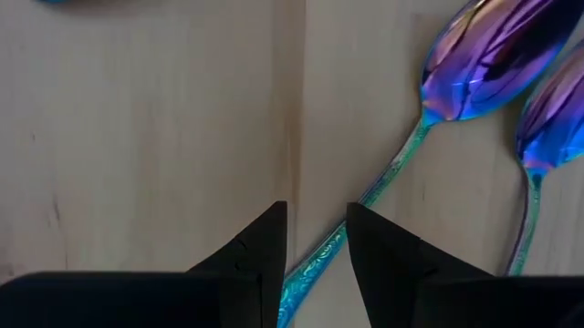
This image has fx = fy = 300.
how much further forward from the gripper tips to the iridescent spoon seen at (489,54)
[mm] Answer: 18 mm
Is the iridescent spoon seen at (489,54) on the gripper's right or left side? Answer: Right
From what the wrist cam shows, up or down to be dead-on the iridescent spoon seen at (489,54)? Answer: Up
